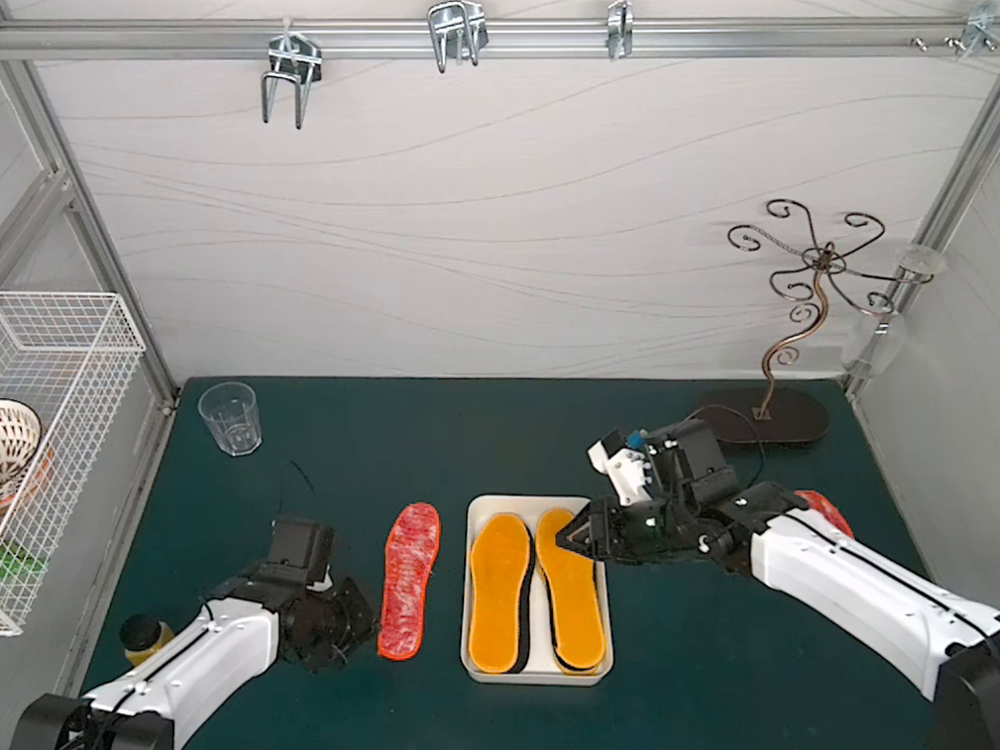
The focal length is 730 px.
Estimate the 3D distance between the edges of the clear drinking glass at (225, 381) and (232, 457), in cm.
12.0
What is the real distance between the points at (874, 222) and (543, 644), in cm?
73.0
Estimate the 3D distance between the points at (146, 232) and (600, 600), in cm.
81.8
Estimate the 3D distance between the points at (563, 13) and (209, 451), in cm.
78.9
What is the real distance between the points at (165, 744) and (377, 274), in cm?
80.9
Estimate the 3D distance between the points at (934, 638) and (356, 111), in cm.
83.0
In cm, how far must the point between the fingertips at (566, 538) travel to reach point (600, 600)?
13.9
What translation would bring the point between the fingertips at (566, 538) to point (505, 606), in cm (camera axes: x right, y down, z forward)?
-6.9, 10.1, 9.4
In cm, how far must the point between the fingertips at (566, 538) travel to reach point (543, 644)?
16.2
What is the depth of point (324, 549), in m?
0.758
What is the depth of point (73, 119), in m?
0.913
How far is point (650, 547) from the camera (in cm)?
75.1
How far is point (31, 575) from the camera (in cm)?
62.6
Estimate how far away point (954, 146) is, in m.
0.964
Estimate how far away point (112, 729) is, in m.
0.464
